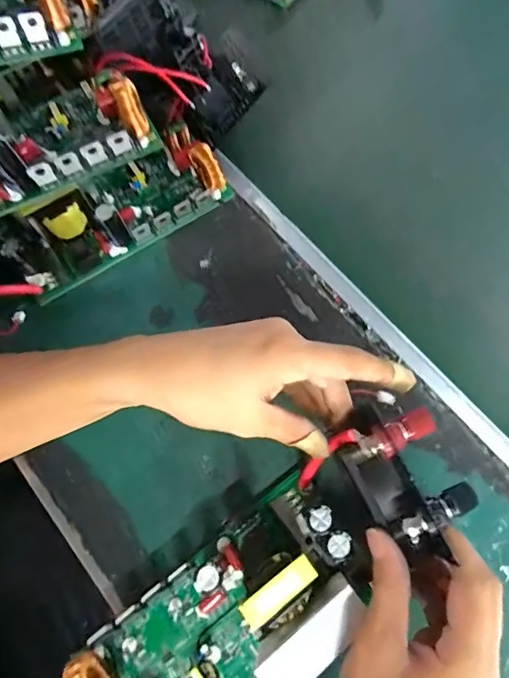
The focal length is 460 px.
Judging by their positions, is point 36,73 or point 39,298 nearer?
point 39,298

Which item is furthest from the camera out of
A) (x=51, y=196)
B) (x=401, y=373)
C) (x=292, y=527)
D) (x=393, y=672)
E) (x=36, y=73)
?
(x=36, y=73)

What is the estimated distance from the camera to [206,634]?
30.2 cm

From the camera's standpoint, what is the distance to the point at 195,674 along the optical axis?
288 mm

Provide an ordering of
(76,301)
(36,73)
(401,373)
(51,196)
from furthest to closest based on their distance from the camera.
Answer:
1. (36,73)
2. (76,301)
3. (51,196)
4. (401,373)

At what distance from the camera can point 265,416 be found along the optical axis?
0.275 meters

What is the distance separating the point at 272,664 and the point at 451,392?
218 millimetres

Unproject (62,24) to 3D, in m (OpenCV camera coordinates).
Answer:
(-0.143, -0.237, 0.363)

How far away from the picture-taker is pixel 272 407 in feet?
0.896

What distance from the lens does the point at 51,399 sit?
0.933 ft

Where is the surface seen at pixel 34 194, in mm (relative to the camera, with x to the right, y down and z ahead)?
(-161, -107, 357)

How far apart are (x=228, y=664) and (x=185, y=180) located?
1.225ft

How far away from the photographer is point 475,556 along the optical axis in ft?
0.776

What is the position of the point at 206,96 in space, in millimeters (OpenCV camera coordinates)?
(-39, -204, 395)

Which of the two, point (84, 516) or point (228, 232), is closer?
point (84, 516)

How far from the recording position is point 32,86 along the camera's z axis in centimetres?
47.3

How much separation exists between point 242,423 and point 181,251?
19.4cm

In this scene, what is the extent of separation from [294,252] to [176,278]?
0.104 m

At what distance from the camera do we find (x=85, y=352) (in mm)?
292

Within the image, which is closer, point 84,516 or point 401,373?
point 401,373

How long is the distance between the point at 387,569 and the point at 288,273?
23.6 cm

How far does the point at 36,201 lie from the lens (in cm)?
36.1

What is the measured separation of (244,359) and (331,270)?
16.6 centimetres
